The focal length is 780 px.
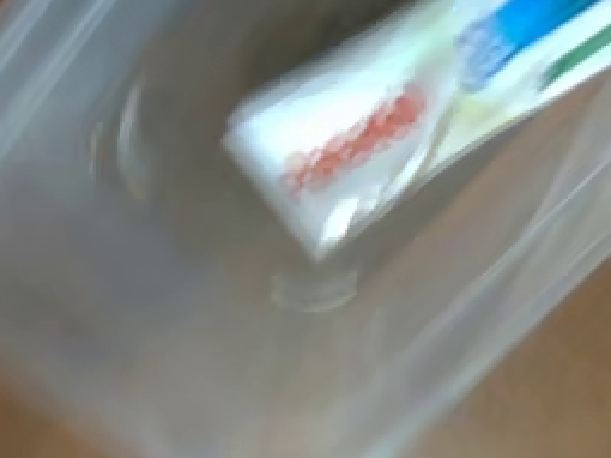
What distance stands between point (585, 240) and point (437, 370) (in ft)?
0.252

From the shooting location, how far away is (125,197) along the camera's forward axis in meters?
0.292

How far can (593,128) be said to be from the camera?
263mm

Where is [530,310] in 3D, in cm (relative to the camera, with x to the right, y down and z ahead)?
(8.6, 3.1, 28.8)

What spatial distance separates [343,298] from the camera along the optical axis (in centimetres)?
29.5

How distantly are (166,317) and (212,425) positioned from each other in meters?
0.049

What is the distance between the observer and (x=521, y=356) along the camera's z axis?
29.4cm

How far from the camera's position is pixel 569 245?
27.7 centimetres

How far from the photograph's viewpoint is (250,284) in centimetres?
29.7

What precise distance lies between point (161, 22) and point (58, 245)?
9.0 centimetres

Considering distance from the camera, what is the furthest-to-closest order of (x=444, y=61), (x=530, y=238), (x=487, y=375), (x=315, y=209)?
1. (x=487, y=375)
2. (x=530, y=238)
3. (x=315, y=209)
4. (x=444, y=61)

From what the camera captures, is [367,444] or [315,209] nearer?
[315,209]

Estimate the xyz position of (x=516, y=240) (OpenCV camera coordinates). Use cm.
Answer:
(7.8, 0.4, 28.0)

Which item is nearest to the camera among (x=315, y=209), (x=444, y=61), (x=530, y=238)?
(x=444, y=61)

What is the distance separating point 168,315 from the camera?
305 millimetres

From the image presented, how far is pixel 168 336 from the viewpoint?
0.308m

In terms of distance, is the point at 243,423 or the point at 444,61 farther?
the point at 243,423

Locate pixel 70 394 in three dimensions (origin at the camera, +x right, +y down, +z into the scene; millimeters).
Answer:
(-88, 64, 320)

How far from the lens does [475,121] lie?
9.08 inches

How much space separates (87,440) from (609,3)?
9.98 inches

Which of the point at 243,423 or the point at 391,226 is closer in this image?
the point at 391,226

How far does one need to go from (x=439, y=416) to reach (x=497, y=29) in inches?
6.24

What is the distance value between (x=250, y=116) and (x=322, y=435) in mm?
139
